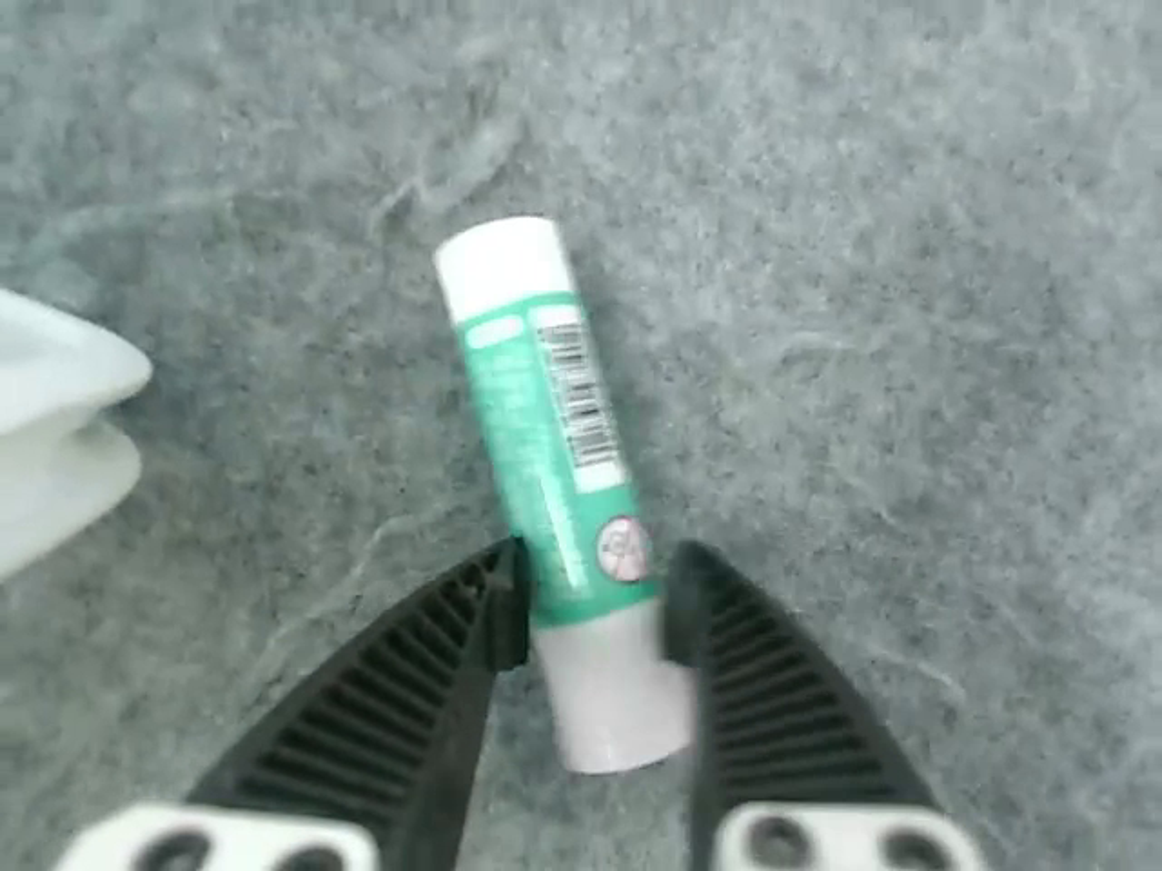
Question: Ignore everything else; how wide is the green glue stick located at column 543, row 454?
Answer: 2.0 cm

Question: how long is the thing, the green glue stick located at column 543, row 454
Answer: 8.4 cm

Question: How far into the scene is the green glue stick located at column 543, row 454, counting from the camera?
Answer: 12.3 cm

